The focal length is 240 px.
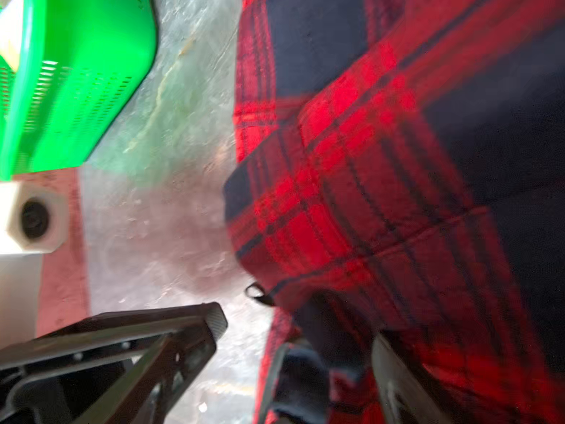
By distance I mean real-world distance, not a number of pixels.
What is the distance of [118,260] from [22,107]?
20.1 centimetres

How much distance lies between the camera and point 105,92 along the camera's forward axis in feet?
0.78

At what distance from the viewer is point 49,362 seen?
8.9 centimetres

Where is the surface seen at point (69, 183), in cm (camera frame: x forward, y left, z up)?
(45.7, 41.6, 5.3)

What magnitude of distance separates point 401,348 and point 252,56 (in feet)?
0.45

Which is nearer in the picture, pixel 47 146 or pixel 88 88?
pixel 88 88

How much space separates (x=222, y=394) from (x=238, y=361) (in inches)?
1.64

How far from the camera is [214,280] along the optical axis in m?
0.20

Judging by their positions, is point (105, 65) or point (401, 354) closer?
point (401, 354)

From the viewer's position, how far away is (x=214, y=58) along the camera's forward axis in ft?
0.60

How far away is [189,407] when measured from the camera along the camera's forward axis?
0.24 metres

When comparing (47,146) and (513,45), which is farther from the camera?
(47,146)

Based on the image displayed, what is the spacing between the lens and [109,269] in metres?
0.36

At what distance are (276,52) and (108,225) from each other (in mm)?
354

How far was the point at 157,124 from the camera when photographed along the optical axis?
24.3cm

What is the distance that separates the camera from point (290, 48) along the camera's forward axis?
0.363ft

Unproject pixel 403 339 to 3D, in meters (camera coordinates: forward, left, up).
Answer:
(0.092, -0.044, -0.044)

